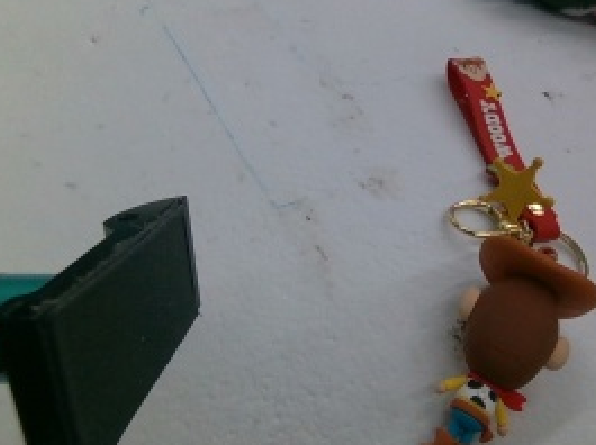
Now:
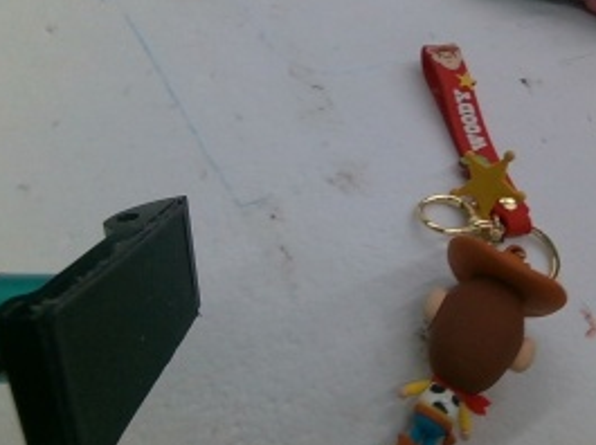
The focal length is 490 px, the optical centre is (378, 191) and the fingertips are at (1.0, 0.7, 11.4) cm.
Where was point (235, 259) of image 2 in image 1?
[272, 258]
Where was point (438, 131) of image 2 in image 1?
[465, 140]
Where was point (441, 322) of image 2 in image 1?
[477, 319]
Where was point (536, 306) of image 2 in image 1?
[570, 305]
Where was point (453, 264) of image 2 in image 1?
[485, 265]
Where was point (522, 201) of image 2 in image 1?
[550, 207]
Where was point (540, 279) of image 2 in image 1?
[576, 277]
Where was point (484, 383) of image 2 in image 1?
[521, 378]
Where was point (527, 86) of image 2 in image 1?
[549, 99]
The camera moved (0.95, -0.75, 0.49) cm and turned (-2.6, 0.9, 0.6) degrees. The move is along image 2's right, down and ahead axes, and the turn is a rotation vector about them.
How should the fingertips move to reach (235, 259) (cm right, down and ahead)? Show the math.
Same point in image 1: (272, 258)
Lens distortion: small
With the camera's turn undone = (272, 258) rotated by (2.6, -0.9, -0.6) degrees = (265, 237)
Parallax in x = 265 - 235 = 30 px
Pixels from centre = 265 - 378 = -113 px
Depth = (focal length * move right - pixels from centre * move ahead) / parallax = (490 * 0.95 - (-113) * 0.49) / 30 = (465.5 - (-55.37)) / 30 = 520.87 / 30 = 17.4 cm
Right of the camera = (x - centre x) * depth / focal length = (235 - 378) * 17.4 / 490 = -5.1 cm
Down from the camera = (y - centre y) * depth / focal length = (259 - 191) * 17.4 / 490 = 2.4 cm
From the fingertips = (right, down, depth) - fingertips = (-5.1, 2.4, 17.4) - (1.0, 0.7, 11.4) = (-6.1, 1.7, 6.0) cm
Between the fingers? no
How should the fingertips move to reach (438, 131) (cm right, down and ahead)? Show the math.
Same point in image 1: (465, 140)
Lens distortion: small
With the camera's turn undone = (465, 140) rotated by (2.6, -0.9, -0.6) degrees = (457, 117)
Parallax in x = 457 - 438 = 19 px
Pixels from centre = 457 - 378 = 79 px
Depth = (focal length * move right - pixels from centre * move ahead) / parallax = (490 * 0.95 - 79 * 0.49) / 19 = (465.5 - 38.71) / 19 = 426.79 / 19 = 22.5 cm
Right of the camera = (x - centre x) * depth / focal length = (438 - 378) * 22.5 / 490 = 2.8 cm
Down from the camera = (y - centre y) * depth / focal length = (131 - 191) * 22.5 / 490 = -2.8 cm
From the fingertips = (right, down, depth) - fingertips = (2.8, -2.8, 22.5) - (1.0, 0.7, 11.4) = (1.8, -3.5, 11.1) cm
Between the fingers? no
